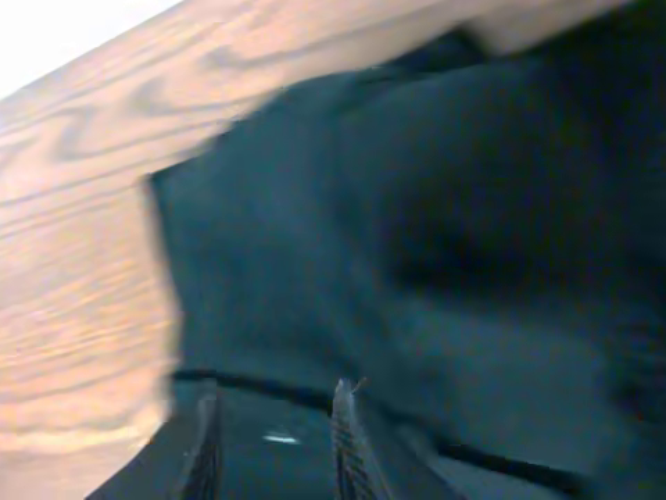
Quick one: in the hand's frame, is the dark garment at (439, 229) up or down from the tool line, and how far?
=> down 0.9 inches
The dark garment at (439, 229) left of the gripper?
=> nope
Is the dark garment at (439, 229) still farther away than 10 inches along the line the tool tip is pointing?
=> nope
